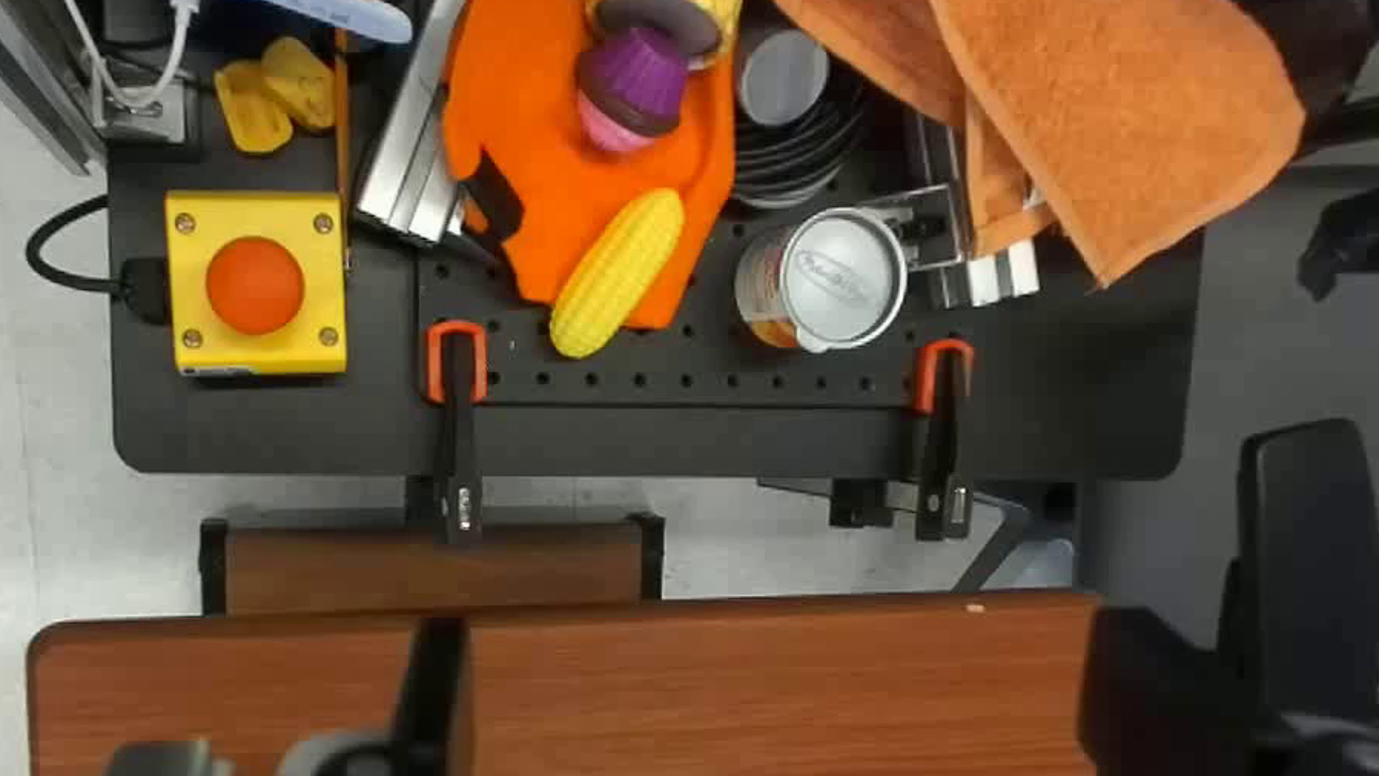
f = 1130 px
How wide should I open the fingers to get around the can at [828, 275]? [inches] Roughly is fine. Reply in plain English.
Approximately 3 inches.
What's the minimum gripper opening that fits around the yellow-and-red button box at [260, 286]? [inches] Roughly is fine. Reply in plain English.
My estimate is 3 inches.
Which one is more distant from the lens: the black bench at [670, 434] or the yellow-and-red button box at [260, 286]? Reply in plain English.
The black bench, by depth.
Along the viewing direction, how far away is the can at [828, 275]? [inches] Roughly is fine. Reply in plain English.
That's 21 inches.
